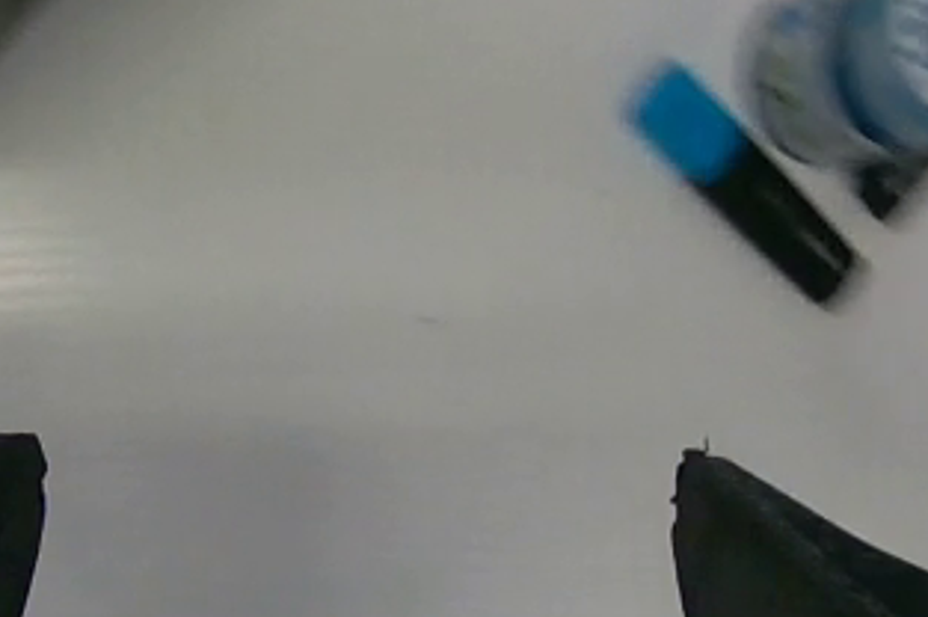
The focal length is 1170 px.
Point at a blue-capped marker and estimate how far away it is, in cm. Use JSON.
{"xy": [677, 114], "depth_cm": 38.3}
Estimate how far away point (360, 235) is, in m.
0.36
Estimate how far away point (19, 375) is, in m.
0.33
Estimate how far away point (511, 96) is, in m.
0.38
